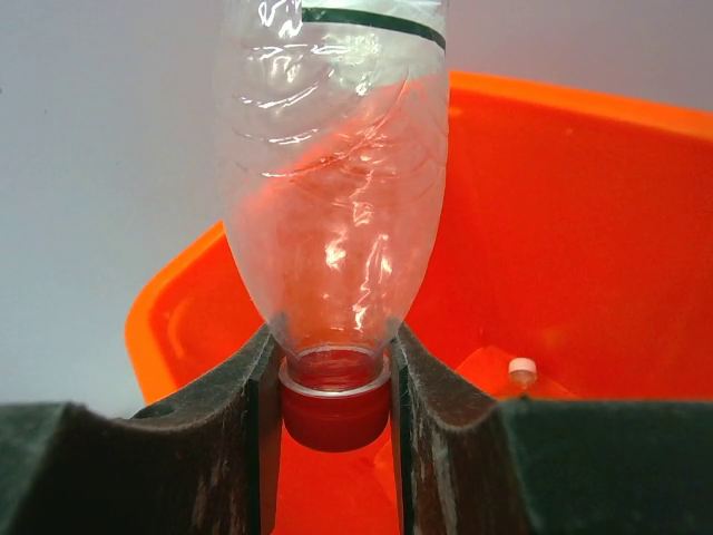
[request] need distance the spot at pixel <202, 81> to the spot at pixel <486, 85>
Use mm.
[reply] Somewhere around 222 mm.
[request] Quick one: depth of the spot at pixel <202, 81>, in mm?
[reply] Somewhere near 350 mm.
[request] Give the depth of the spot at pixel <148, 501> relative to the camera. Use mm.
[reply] Approximately 52 mm.
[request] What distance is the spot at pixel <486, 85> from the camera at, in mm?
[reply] Somewhere near 308 mm.
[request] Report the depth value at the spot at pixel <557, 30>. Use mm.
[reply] 337 mm from the camera.
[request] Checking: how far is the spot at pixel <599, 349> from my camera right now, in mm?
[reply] I'd estimate 371 mm.
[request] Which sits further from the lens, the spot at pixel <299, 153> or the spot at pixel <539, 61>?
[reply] The spot at pixel <539, 61> is farther.
